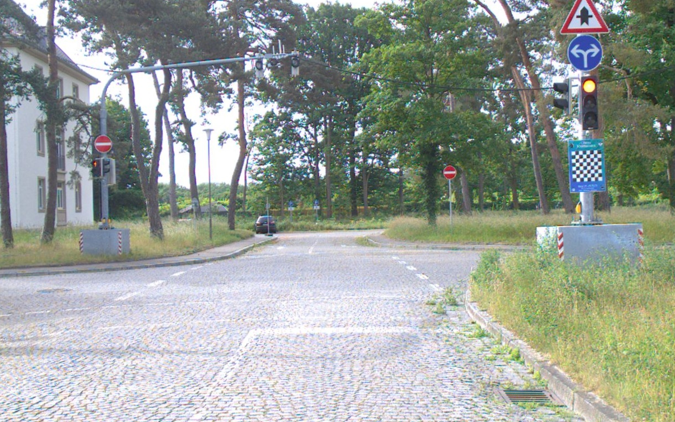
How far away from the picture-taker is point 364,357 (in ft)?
31.4

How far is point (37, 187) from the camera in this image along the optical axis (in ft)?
191

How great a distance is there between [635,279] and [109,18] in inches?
980

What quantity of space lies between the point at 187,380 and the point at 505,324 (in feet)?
15.1

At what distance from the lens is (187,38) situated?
37.1m

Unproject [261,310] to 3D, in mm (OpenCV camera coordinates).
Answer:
(-1217, 1517, 14342)

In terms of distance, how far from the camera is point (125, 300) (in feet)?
56.8

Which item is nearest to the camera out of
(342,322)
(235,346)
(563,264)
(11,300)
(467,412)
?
(467,412)

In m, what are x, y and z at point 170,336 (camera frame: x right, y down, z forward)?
(-2.14, 1.54, 11.58)

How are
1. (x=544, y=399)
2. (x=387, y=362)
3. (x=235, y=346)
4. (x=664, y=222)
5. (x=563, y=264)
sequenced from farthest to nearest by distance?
(x=664, y=222) > (x=563, y=264) > (x=235, y=346) > (x=387, y=362) > (x=544, y=399)

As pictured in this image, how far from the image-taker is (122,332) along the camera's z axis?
12.5 metres

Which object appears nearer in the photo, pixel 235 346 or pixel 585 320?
pixel 585 320

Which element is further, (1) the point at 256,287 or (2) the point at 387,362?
(1) the point at 256,287

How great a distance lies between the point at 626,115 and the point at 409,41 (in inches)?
540

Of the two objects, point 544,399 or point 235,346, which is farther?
point 235,346

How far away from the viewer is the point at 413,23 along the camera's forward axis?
148 feet

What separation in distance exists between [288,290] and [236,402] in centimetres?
1054

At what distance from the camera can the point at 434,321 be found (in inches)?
508

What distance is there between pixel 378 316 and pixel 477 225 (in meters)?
27.0

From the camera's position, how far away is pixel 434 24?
4742 cm

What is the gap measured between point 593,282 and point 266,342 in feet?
14.2

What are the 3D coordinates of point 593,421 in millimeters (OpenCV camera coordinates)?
(1995, 1569, 6942)

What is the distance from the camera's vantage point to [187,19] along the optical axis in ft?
117
